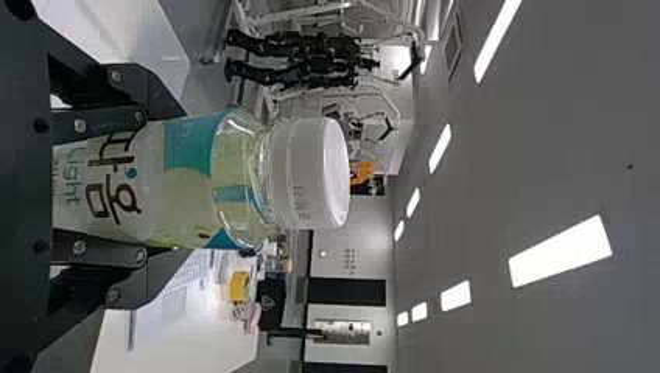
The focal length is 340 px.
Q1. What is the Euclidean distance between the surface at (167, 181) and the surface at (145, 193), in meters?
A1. 0.010

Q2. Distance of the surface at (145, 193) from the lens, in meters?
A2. 0.129

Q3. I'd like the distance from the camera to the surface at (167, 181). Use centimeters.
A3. 12.8

